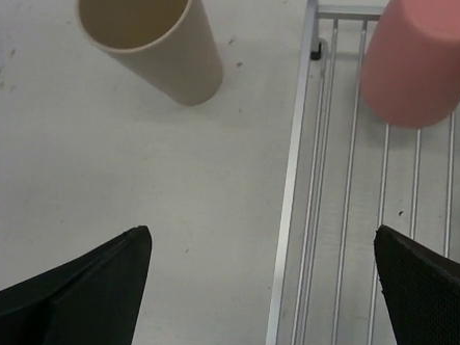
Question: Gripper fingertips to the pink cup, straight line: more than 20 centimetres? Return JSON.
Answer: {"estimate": false}

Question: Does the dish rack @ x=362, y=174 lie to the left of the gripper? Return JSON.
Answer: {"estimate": false}

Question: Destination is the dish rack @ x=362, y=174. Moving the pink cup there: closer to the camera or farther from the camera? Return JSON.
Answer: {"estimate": "farther"}

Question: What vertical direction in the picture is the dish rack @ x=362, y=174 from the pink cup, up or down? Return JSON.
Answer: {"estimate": "down"}

